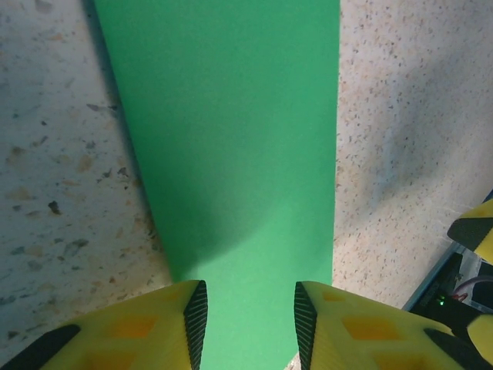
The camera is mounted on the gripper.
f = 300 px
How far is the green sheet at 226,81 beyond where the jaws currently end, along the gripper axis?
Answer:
3.0 centimeters
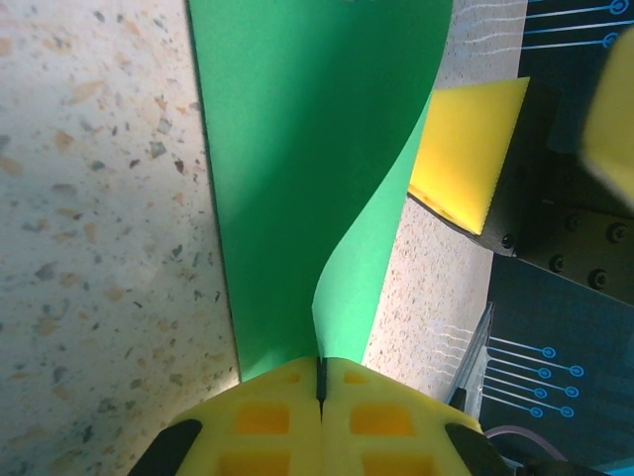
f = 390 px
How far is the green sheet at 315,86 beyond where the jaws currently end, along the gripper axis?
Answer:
2.5 centimeters
